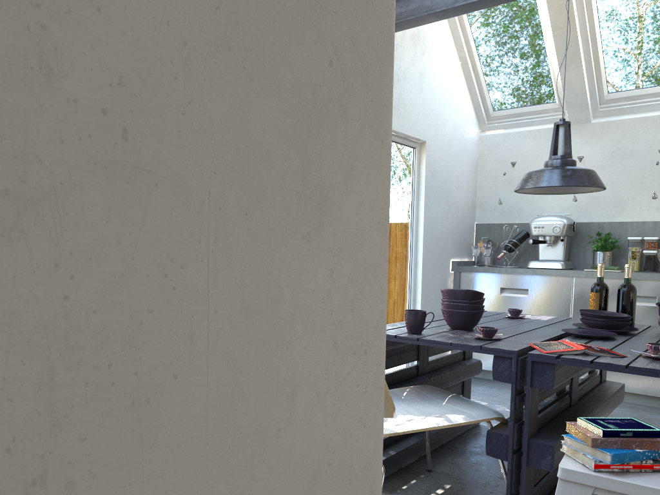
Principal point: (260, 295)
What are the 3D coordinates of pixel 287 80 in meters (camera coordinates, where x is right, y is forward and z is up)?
(0.04, 0.68, 0.26)

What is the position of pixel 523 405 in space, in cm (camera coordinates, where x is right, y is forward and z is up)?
(109, 234, -46)

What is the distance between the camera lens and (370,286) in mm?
852

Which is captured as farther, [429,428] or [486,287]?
[486,287]

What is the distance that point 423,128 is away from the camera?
4.79m

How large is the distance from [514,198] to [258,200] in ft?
18.1

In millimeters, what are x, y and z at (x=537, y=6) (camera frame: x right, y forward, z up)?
(2316, 4665, 2390)

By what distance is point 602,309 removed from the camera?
3136 millimetres

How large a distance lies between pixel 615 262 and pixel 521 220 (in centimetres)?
90

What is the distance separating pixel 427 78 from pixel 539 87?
4.01ft

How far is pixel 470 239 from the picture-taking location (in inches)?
224

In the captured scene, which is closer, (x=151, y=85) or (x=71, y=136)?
(x=71, y=136)

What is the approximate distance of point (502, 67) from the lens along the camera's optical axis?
5.21 m

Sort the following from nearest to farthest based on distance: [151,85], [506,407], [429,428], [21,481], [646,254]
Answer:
[21,481] → [151,85] → [429,428] → [506,407] → [646,254]

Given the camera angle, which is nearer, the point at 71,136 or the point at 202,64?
the point at 71,136

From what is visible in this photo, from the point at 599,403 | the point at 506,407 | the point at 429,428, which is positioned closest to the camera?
the point at 429,428

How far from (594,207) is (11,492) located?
568 cm

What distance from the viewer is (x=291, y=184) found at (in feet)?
2.28

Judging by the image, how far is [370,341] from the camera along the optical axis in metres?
0.86

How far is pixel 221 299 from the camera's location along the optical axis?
2.03 feet

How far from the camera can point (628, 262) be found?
478 cm

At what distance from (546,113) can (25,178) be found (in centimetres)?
588

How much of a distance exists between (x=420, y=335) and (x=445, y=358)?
1.07 metres
